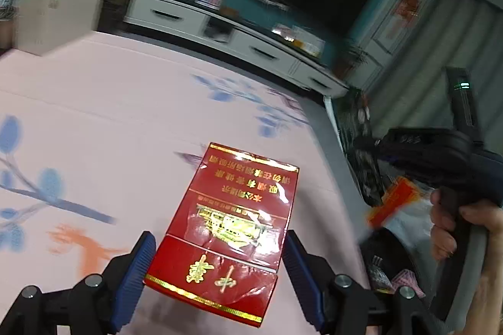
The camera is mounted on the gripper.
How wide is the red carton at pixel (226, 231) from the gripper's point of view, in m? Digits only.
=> 0.057
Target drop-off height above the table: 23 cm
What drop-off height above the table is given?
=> The given drop-off height is 23 cm above the table.
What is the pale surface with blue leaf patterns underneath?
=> The pale surface with blue leaf patterns is under the red pack.
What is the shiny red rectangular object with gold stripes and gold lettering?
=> A red cigarette pack
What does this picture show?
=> A gripper with two black jaws reaches toward a red and gold pack on a floral-patterned table, while a hand holds a black device at the right and a white cabinet stands in the background.
